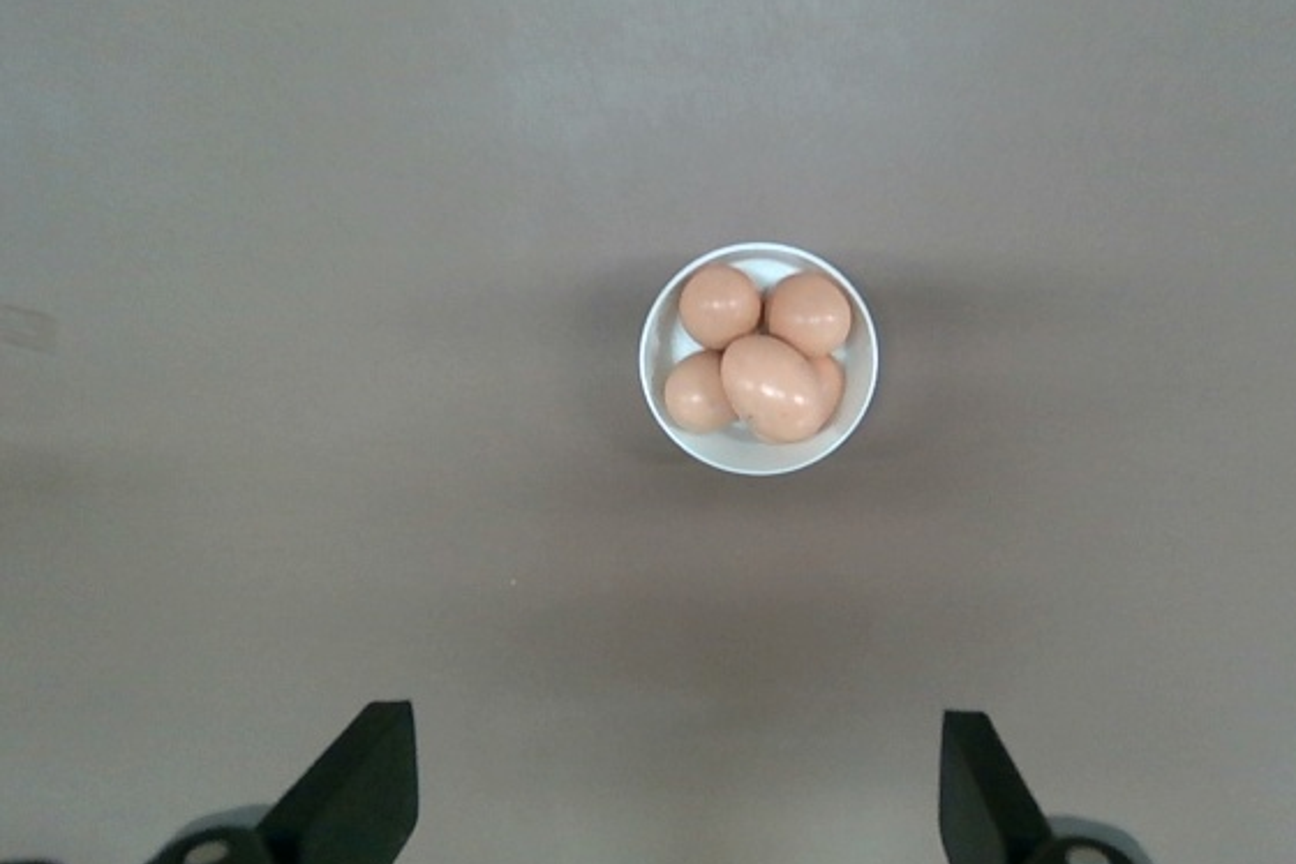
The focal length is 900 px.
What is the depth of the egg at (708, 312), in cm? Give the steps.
Real span ≈ 3.8 cm
Edges: (686, 329), (749, 282)
Apparent span = √((749 − 686)² + (329 − 282)²) = 79 px
Depth = focal length × real span / apparent span = 900 × 3.8 / 79 = 43.3 cm
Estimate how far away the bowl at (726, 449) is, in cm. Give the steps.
Real span ≈ 11.8 cm
Edges: (641, 359), (876, 359)
Apparent span = 876 − 641 = 235 px
Depth = focal length × real span / apparent span = 900 × 11.8 / 235 = 45.2 cm
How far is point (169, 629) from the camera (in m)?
0.54
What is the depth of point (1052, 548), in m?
0.52
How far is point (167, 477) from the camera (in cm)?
51.4
